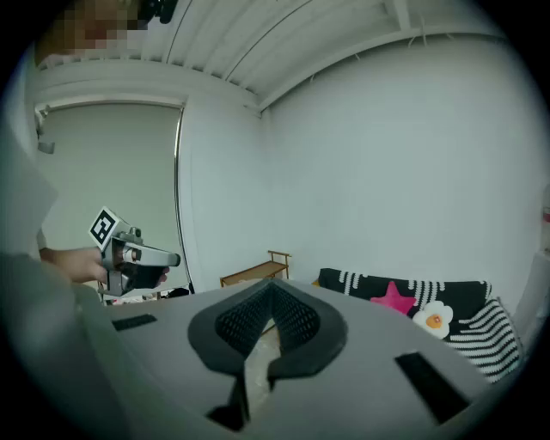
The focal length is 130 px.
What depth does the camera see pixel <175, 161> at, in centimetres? about 108.1 cm
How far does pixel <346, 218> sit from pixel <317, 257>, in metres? about 0.516 m
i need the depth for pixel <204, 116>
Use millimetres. about 1163 mm
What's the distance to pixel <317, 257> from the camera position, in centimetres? about 132.0 cm
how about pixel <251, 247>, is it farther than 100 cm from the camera yes
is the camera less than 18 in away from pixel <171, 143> no
